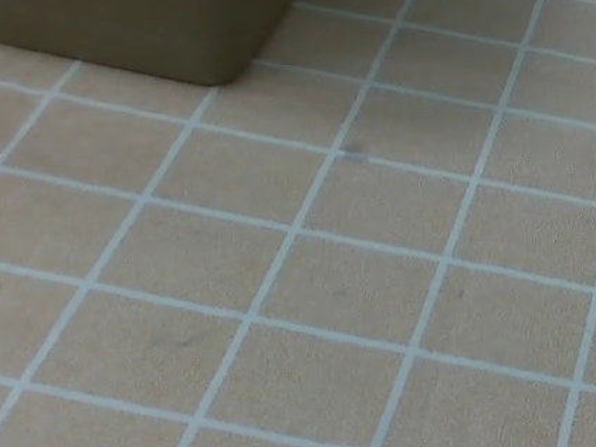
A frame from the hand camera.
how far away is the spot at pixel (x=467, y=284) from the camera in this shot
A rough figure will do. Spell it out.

Thirty-eight centimetres.

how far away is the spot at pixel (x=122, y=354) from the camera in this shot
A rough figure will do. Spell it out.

Thirty-seven centimetres.

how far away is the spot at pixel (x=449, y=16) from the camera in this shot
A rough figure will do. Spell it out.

Forty-nine centimetres.

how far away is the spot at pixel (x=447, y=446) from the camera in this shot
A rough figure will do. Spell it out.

Thirty-four centimetres.

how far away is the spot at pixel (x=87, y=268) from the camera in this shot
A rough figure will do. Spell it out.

Thirty-nine centimetres.

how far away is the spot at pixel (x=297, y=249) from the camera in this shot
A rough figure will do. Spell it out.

Forty centimetres.

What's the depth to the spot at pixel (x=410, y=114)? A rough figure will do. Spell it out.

Forty-four centimetres.

